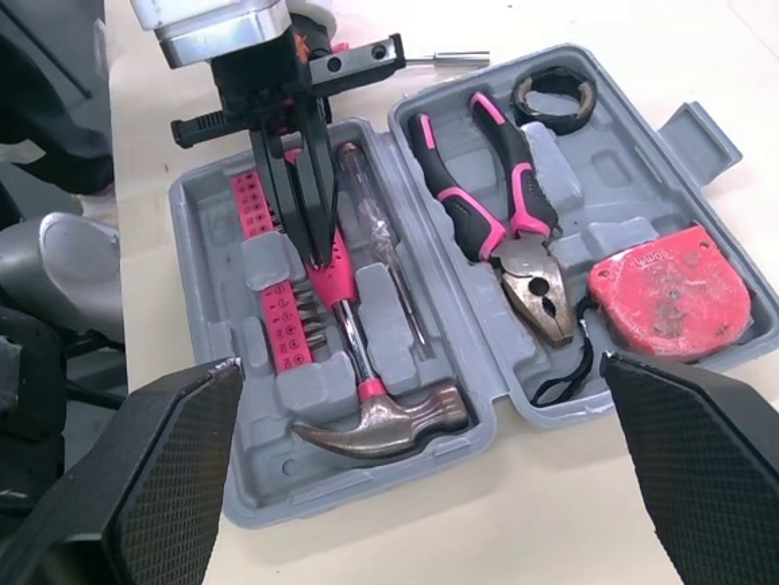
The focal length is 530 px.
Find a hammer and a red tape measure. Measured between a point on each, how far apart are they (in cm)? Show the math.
Hammer: pixel (378, 412), depth ≈ 22.3 cm
Red tape measure: pixel (667, 291), depth ≈ 22.3 cm
Offset in the image plane ≈ 13.3 cm
Depth offset = 22.3 − 22.3 = 0.0 cm
Distance = √(offset in the image plane² + depth offset²) = √(13.3² + 0.0²) = 13.3 cm
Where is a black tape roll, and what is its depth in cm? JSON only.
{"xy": [551, 95], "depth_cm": 29.4}
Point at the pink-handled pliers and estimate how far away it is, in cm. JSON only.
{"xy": [531, 203], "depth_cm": 25.1}
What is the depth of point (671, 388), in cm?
8.0
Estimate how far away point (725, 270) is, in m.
0.224
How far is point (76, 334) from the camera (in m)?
0.402
